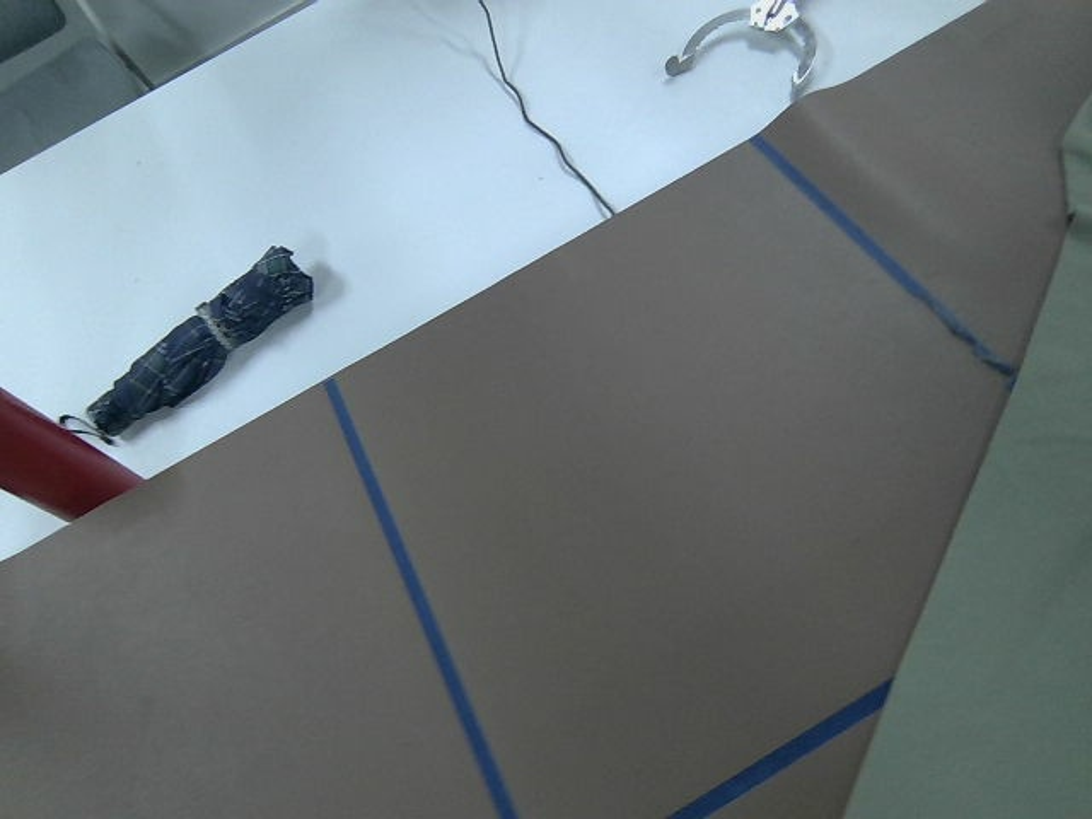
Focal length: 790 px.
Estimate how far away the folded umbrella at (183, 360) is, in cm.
79.0
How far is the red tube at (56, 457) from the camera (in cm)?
60.8
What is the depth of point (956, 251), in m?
0.570
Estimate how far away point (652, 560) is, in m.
0.511
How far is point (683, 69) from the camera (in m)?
0.869
